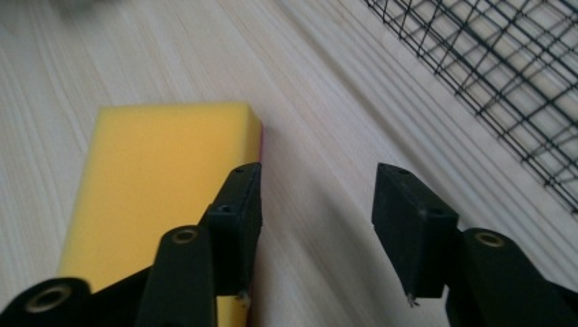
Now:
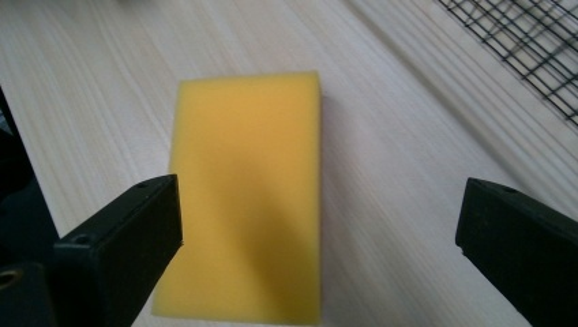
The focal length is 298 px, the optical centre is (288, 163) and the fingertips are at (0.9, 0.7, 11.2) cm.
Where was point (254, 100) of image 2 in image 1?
[177, 131]
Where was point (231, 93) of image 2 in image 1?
[152, 122]
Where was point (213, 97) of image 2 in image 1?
[133, 126]
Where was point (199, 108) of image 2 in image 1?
[117, 138]
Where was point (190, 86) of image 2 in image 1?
[109, 113]
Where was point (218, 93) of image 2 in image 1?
[139, 122]
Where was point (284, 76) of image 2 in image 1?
[212, 106]
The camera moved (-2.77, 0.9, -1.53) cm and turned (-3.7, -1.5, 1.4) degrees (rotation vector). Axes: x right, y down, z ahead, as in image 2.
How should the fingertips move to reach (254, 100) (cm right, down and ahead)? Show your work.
Same point in image 1: (177, 131)
Lens distortion: small
Without the rotation = (177, 131) rotated by (3.7, 1.5, -1.4) degrees = (184, 114)
Shift in x = 184 - 254 = -70 px
Pixels from centre = 184 - 288 = -104 px
Depth = (focal length * move right - pixels from centre * move ahead) / shift = (298 * (-2.77) - (-104) * (-1.53)) / (-70) = (-825.46 - 159.12) / (-70) = -984.58 / (-70) = 14.1 cm
Right of the camera = (x - centre x) * depth / focal length = (254 - 288) * 14.1 / 298 = -1.6 cm
Down from the camera = (y - centre y) * depth / focal length = (100 - 163) * 14.1 / 298 = -3.0 cm
From the fingertips = (right, down, depth) - fingertips = (-1.6, -3.0, 14.1) - (0.9, 0.7, 11.2) = (-2.5, -3.7, 2.9) cm
Between the fingers? no
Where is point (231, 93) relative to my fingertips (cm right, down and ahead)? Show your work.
Same point in image 1: (152, 122)
Lens distortion: small
Without the rotation = (152, 122) rotated by (3.7, 1.5, -1.4) degrees = (159, 106)
Shift in x = 159 - 231 = -72 px
Pixels from centre = 159 - 288 = -129 px
Depth = (focal length * move right - pixels from centre * move ahead) / shift = (298 * (-2.77) - (-129) * (-1.53)) / (-72) = (-825.46 - 197.37) / (-72) = -1022.83 / (-72) = 14.2 cm
Right of the camera = (x - centre x) * depth / focal length = (231 - 288) * 14.2 / 298 = -2.7 cm
Down from the camera = (y - centre y) * depth / focal length = (93 - 163) * 14.2 / 298 = -3.3 cm
From the fingertips = (right, down, depth) - fingertips = (-2.7, -3.3, 14.2) - (0.9, 0.7, 11.2) = (-3.6, -4.0, 3.0) cm
Between the fingers? no
